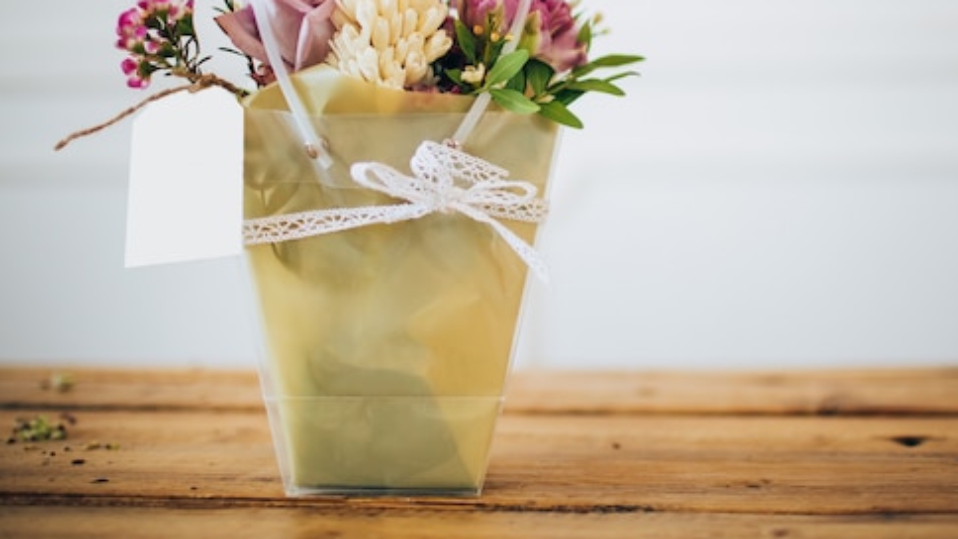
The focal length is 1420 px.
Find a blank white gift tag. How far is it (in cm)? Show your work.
Position in the image: (185, 181)
Opposite edges: (173, 262), (198, 92)
Apparent size = √((198 - 173)² + (262 - 92)²) = 172 px
Actual size ≈ 7.2 cm
Depth = focal length · actual size / apparent size = 1420 · 7.2 / 172 = 59.4 cm
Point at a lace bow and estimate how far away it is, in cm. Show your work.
Position in the image: (420, 201)
Opposite edges: (242, 224), (535, 193)
Apparent size = √((535 - 242)² + (224 - 193)²) = 295 px
Actual size ≈ 12.3 cm
Depth = focal length · actual size / apparent size = 1420 · 12.3 / 295 = 59.2 cm
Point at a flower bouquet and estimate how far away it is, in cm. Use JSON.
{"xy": [384, 187], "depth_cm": 58.9}
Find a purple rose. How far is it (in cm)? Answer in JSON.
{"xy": [291, 8], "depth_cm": 59.8}
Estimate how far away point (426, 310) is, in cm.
60.5
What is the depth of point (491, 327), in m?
0.62
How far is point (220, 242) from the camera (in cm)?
58.9
